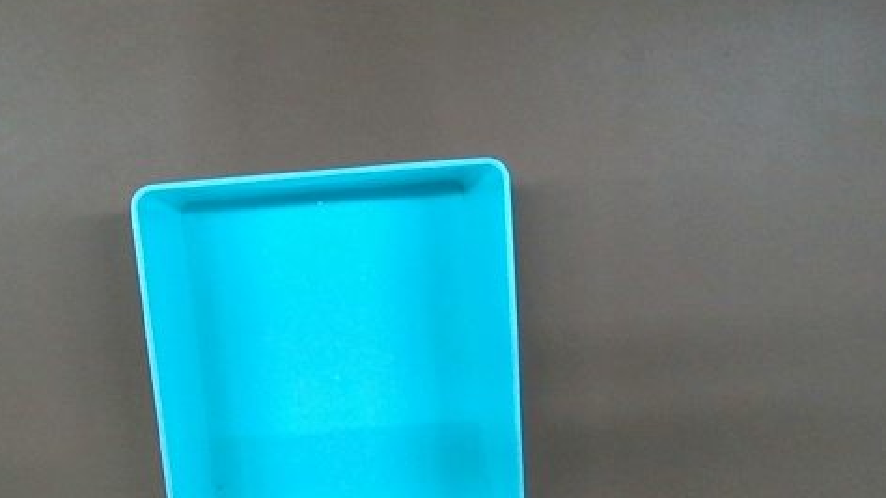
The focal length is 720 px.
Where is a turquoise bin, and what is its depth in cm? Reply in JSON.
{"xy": [331, 308], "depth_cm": 56.5}
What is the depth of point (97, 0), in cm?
53.3
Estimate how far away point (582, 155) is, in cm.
55.3
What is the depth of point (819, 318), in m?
0.572
